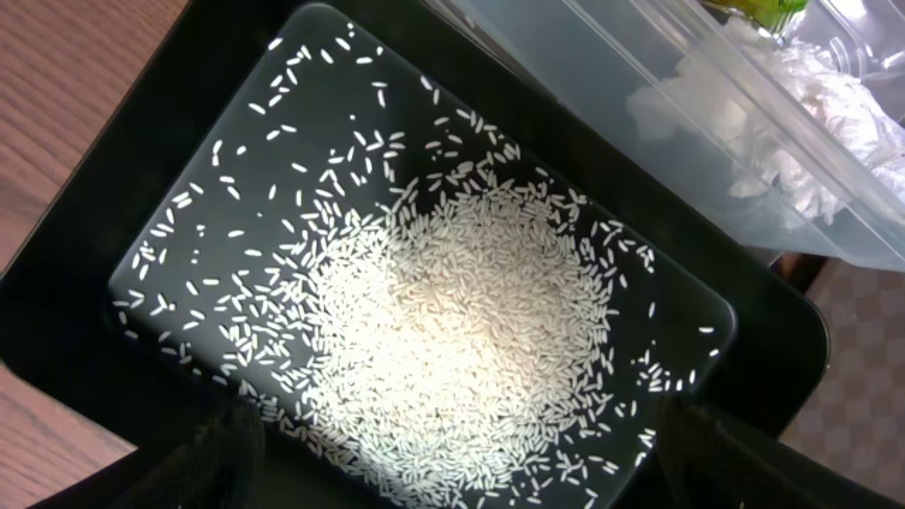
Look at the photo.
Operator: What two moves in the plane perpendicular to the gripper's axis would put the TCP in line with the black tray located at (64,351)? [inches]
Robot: left: 5.9 in, then down: 1.4 in
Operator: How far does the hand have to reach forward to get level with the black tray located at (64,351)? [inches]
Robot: 2.7 in
